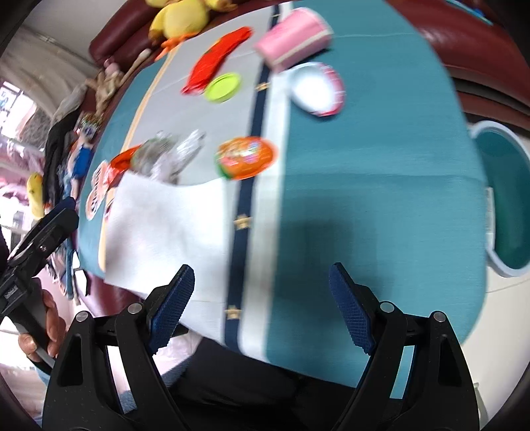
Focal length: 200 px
the white paper sheet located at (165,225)/the green lid located at (222,86) farther from lens - The green lid.
the orange round lid located at (246,157) breadth - 62 millimetres.
measured depth of the white lid located at (316,88) - 174 millimetres.
